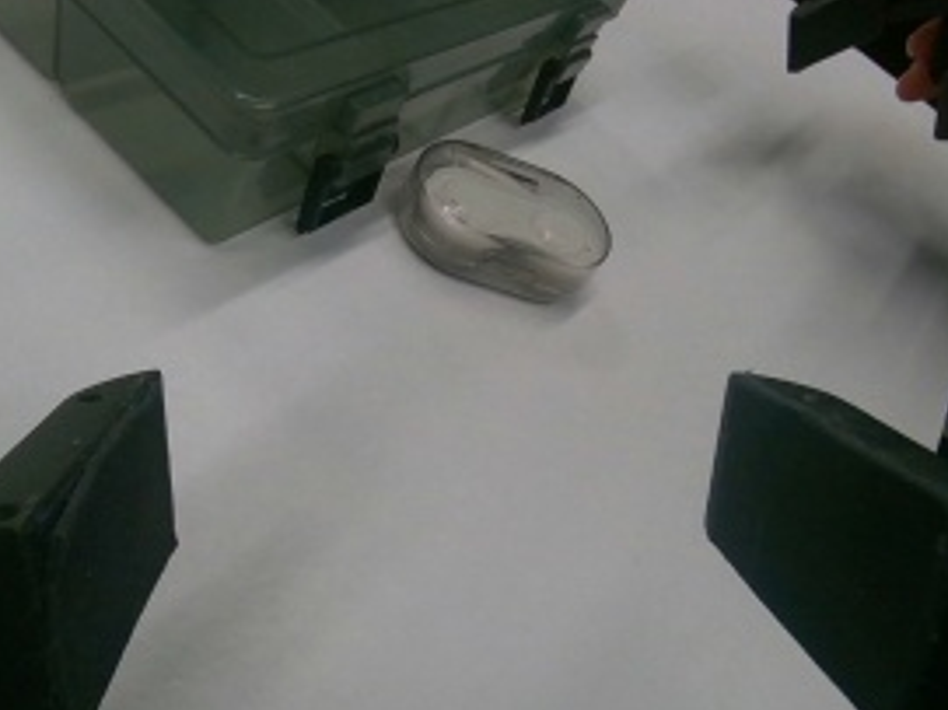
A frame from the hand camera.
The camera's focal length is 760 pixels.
[request] Depth estimate for the box located at (271, 78), please.
[reply] 16.6 cm
[request] How much distance lies between the oval case located at (508, 215) and the box located at (271, 78), point to point?
[reply] 8.4 cm
[request] Width of the oval case located at (508, 215) please.
[reply] 6.3 cm
[request] How far does the oval case located at (508, 215) lie from the point of view of this shot?
[reply] 21.9 cm
